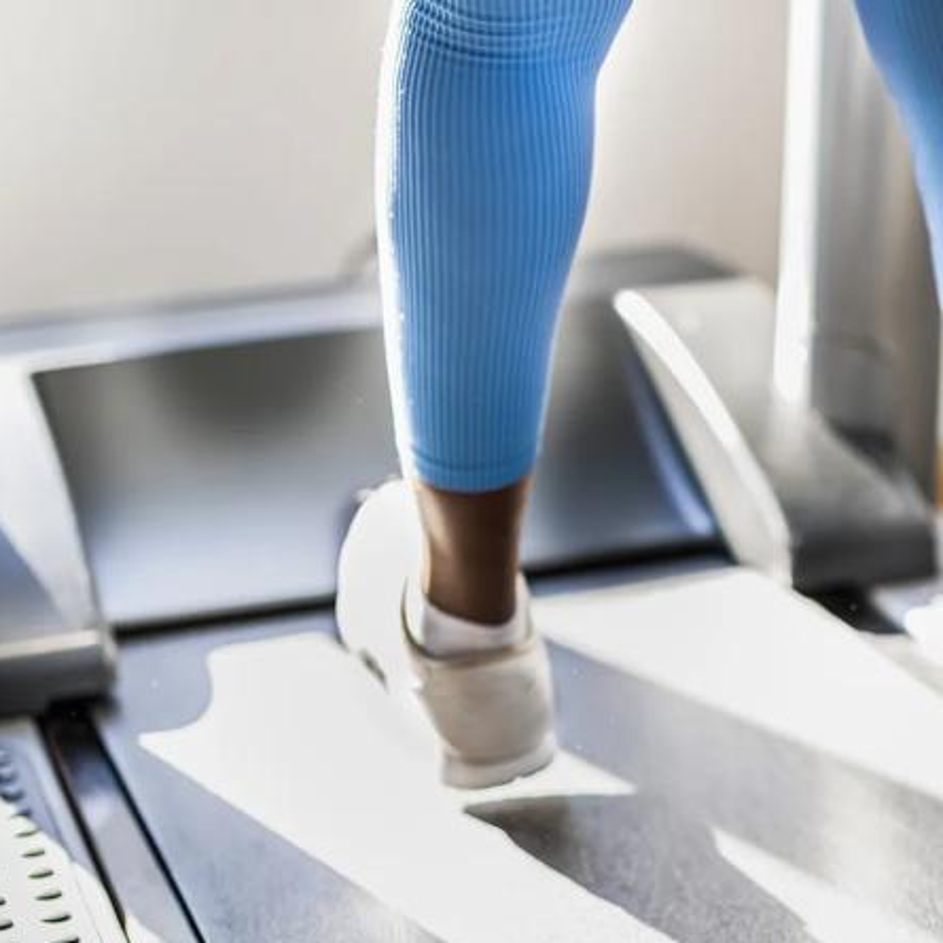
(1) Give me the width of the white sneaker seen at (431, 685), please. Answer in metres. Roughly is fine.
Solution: 0.10m
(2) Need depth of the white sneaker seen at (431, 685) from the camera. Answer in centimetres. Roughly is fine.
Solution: 242cm
